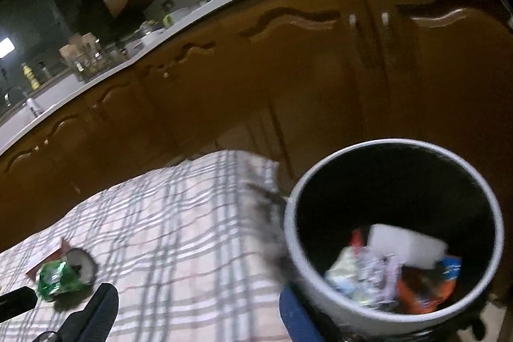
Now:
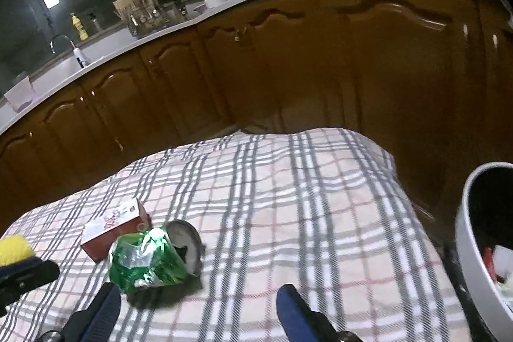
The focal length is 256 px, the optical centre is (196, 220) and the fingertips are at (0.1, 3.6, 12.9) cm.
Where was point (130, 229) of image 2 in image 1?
[55, 258]
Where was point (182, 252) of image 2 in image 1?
[76, 269]
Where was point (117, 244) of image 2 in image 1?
[42, 269]
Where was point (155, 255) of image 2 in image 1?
[60, 273]
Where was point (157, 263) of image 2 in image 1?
[60, 278]
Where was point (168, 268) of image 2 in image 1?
[68, 280]
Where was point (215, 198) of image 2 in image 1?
[112, 229]
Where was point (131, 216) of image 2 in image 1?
[55, 249]
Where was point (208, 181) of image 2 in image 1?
[111, 216]
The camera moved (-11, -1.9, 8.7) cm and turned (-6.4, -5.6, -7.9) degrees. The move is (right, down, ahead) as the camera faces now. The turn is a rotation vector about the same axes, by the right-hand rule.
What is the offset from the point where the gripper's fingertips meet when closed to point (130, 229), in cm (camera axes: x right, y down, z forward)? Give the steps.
Match in image 1: (55, 258)
Lens distortion: too large to triangulate
Estimated depth ≈ 28.5 cm
Right of the camera ≈ -7.6 cm
Down from the camera ≈ 1.0 cm
From the fingertips = (right, down, depth) − fingertips = (-7.6, 1.0, 28.5) − (0.1, 3.6, 12.9) = (-7.7, -2.6, 15.6) cm
Between the fingers? no
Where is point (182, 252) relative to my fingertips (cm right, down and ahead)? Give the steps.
Match in image 1: (76, 269)
Lens distortion: too large to triangulate
Estimated depth ≈ 21.3 cm
Right of the camera = (x − centre x) × depth ÷ focal length = (182 − 196) × 21.3 ÷ 256 = -1.2 cm
Down from the camera = (y − centre y) × depth ÷ focal length = (252 − 220) × 21.3 ÷ 256 = 2.7 cm
From the fingertips = (right, down, depth) − fingertips = (-1.2, 2.7, 21.3) − (0.1, 3.6, 12.9) = (-1.3, -0.9, 8.4) cm
Between the fingers? no
